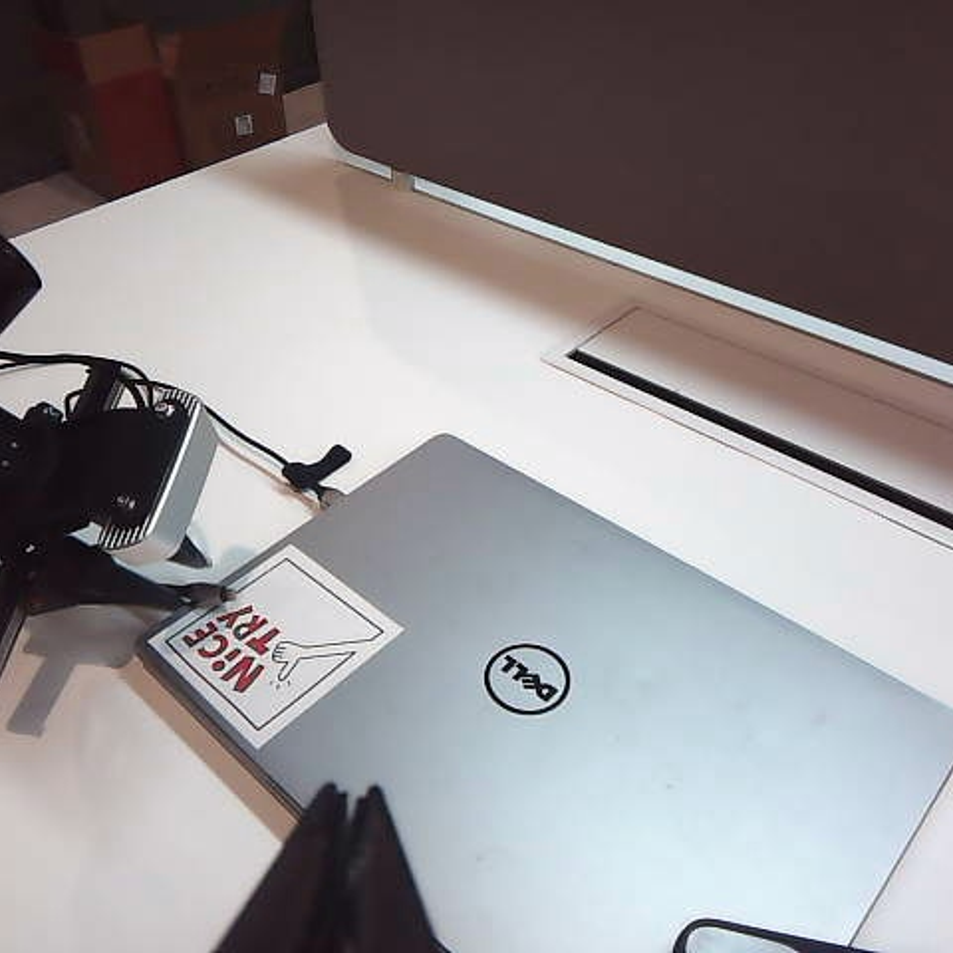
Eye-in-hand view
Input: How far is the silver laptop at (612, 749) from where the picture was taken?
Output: About 396 millimeters.
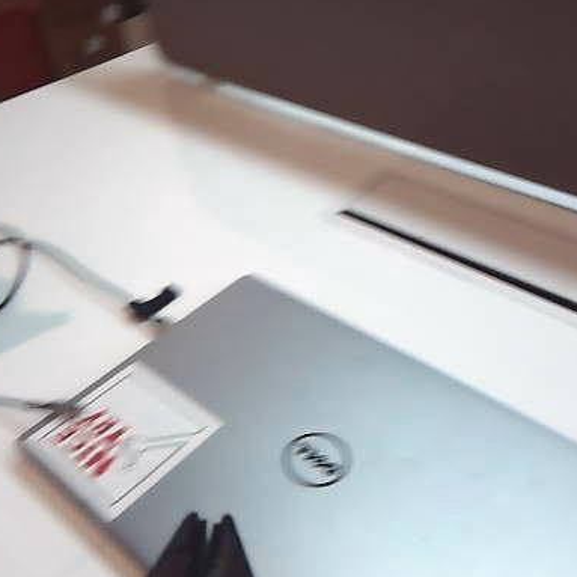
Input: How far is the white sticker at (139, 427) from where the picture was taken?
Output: About 450 millimeters.
